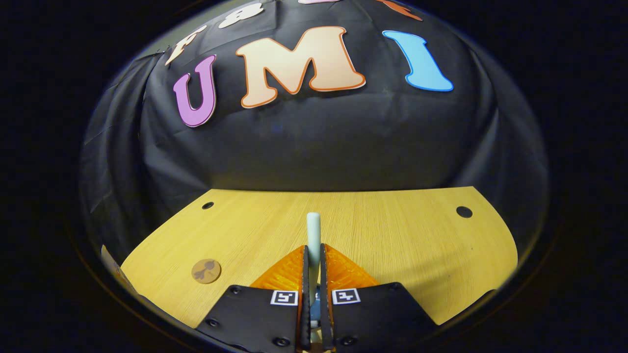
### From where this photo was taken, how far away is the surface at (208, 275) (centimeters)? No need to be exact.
21 cm

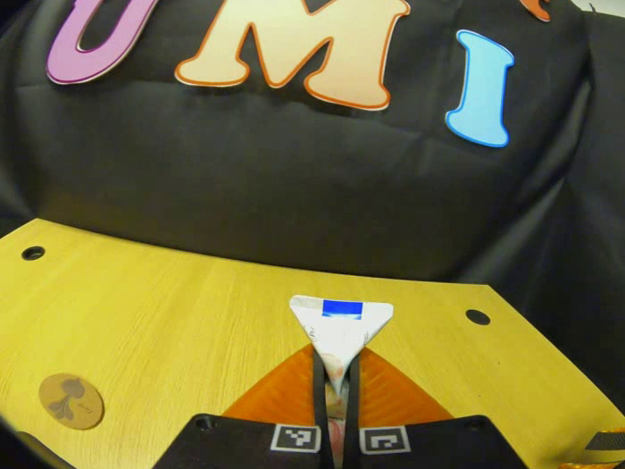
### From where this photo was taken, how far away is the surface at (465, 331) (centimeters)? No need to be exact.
42 cm

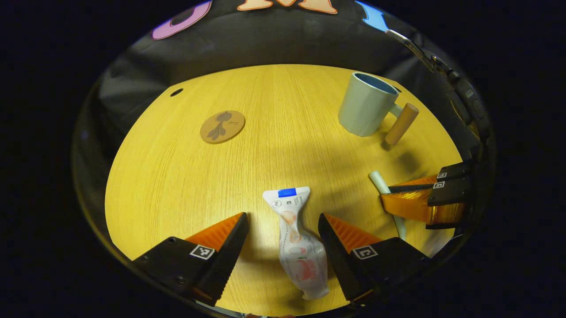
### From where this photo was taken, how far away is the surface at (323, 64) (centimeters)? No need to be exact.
43 cm

